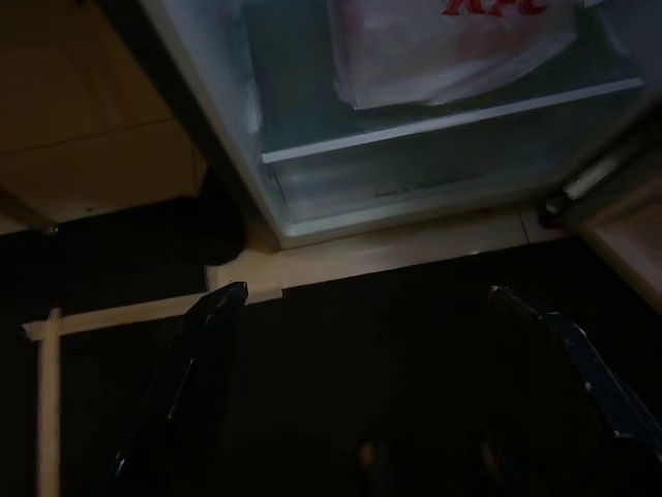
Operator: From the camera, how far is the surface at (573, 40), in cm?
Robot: ~43.4 centimeters
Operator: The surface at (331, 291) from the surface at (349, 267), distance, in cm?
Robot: ~4.9 centimeters
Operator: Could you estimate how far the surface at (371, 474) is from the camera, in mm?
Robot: ~611 millimeters
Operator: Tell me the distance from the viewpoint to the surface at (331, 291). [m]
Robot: ~0.689 meters
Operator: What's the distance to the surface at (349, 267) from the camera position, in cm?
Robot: ~69.8 centimeters
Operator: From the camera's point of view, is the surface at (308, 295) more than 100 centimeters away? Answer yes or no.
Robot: no
